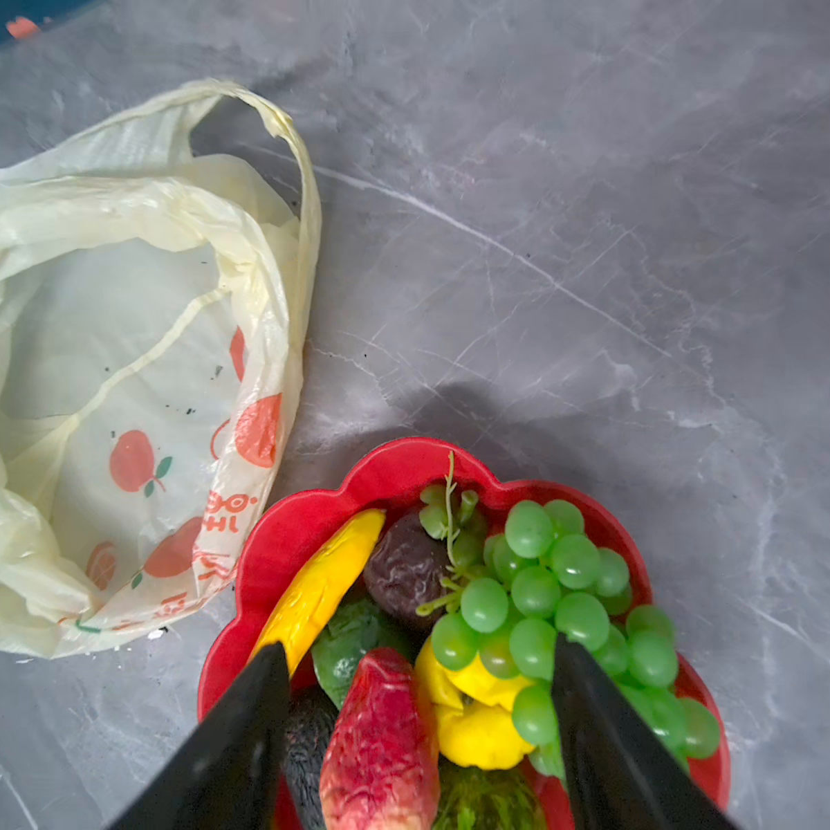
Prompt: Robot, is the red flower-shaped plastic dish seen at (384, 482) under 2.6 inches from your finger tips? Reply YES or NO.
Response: NO

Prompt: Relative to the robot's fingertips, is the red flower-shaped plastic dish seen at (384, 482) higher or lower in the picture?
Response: higher

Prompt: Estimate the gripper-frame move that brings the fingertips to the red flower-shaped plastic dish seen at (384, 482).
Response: left: 0.5 inches, down: 2.5 inches, forward: 6.0 inches

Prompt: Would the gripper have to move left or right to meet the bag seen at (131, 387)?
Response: left

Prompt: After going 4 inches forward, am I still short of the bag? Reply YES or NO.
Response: YES

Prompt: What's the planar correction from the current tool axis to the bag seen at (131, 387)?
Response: left: 8.5 inches, down: 2.4 inches

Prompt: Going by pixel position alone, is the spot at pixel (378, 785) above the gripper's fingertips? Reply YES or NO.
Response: NO

